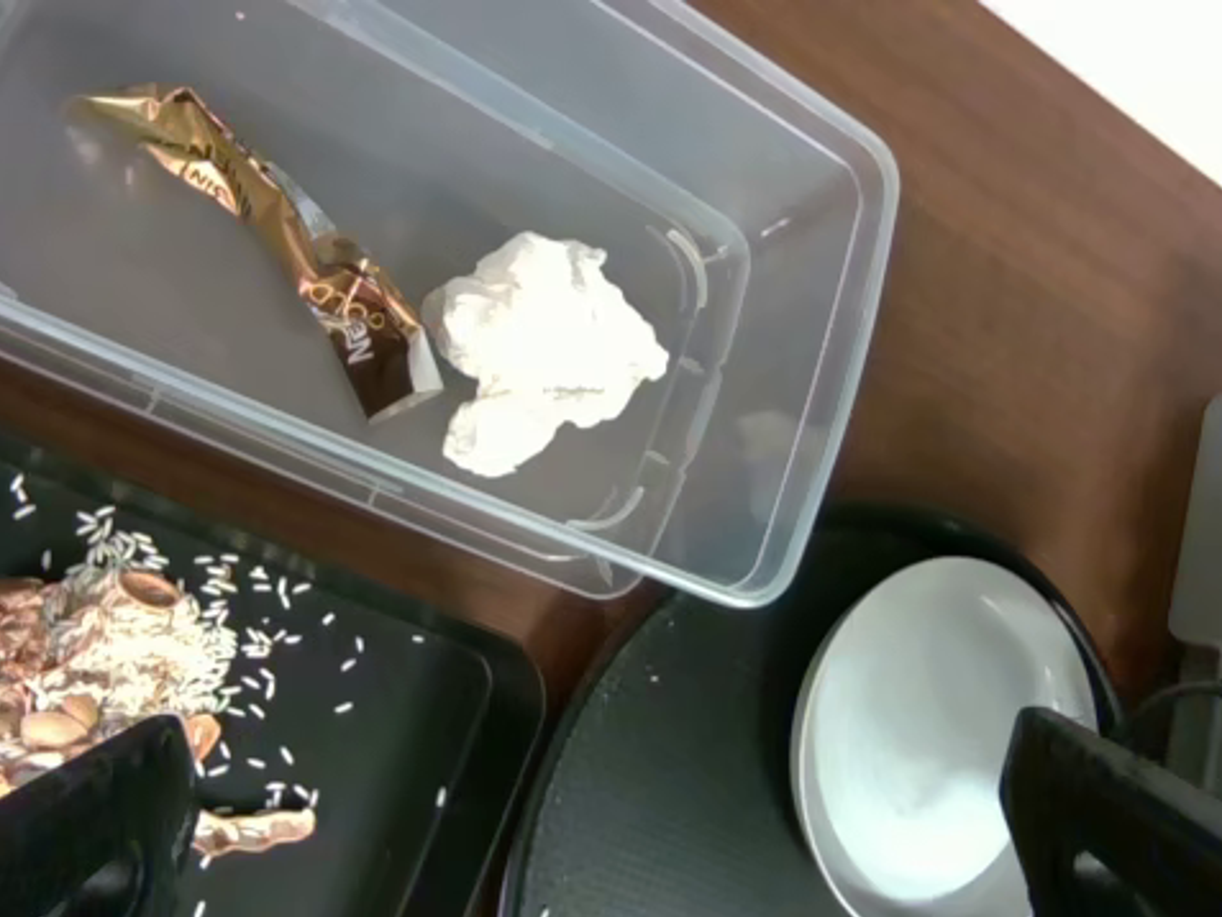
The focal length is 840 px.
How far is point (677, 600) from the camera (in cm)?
37.3
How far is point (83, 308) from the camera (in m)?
0.298
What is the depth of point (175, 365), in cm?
30.7
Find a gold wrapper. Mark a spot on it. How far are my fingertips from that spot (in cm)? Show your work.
Where the fingertips would meet: pixel (597, 757), depth ≈ 9.5 cm
Gold wrapper: pixel (352, 295), depth ≈ 30.2 cm
Ahead = object depth − fingertip depth = 30.2 − 9.5 = 20.7 cm
Right of the fingertips ≈ -9.1 cm
Down from the fingertips ≈ -9.4 cm
Distance = √(ahead² + right² + down²) = √(20.7² + (-9.1)² + (-9.4)²) = 24.5 cm
